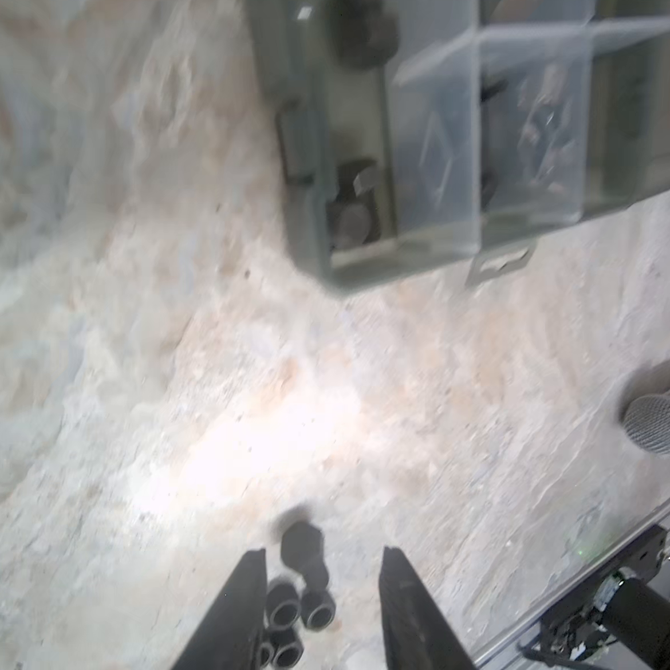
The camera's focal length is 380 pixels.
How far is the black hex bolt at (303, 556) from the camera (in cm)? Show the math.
Real size ≈ 4.3 cm
Edges: (298, 521), (308, 589)
Size in the image = √((308 - 298)² + (589 - 521)²) = 69 px
Distance from the camera = focal length · real size / size in the image = 380 · 4.3 / 69 = 23.7 cm
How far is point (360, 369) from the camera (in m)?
0.221
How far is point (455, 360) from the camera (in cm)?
25.1
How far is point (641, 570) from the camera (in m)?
0.443
